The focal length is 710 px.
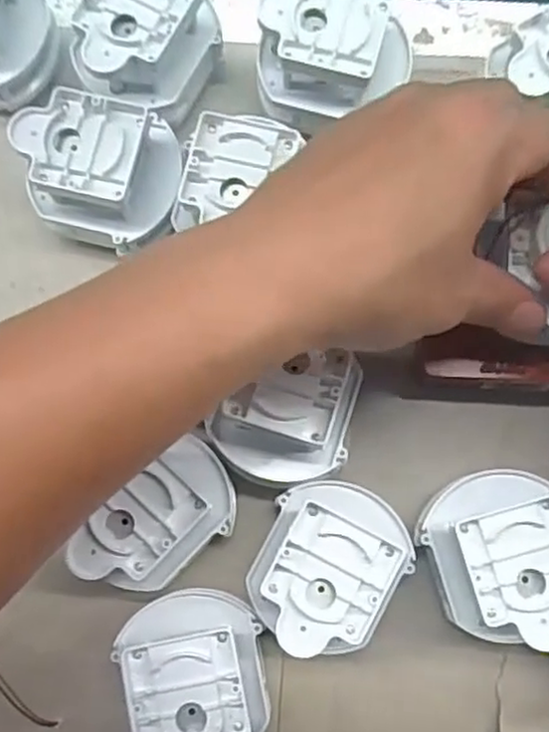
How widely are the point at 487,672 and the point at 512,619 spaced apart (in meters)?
0.056

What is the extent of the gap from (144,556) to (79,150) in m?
0.176

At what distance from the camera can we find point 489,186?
0.226m

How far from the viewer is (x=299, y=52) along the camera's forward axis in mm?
321

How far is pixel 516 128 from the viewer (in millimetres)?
228

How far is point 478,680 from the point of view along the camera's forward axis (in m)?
0.307

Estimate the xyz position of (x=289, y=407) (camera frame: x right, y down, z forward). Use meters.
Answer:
(0.006, 0.017, 0.286)

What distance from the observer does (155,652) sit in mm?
266

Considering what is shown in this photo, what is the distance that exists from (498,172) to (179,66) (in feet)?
0.592

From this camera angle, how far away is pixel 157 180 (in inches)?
13.14

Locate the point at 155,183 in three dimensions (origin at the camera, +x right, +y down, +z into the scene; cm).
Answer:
(-5.4, -8.2, 33.3)

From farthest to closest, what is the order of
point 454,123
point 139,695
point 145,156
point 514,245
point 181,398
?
1. point 145,156
2. point 514,245
3. point 139,695
4. point 454,123
5. point 181,398

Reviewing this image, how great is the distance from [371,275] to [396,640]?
18.7 cm

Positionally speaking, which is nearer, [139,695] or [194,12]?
[139,695]

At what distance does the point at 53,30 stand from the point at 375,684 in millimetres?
346

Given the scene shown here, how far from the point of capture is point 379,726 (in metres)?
0.306

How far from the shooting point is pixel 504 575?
270 mm

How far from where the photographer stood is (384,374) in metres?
0.332

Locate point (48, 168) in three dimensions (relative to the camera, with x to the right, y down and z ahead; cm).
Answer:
(-9.7, -8.3, 31.3)

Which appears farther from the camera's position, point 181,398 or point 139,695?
point 139,695

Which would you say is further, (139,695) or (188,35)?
(188,35)

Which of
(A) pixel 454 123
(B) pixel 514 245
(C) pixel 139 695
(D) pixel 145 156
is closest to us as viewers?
(A) pixel 454 123

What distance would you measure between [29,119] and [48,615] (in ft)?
0.747
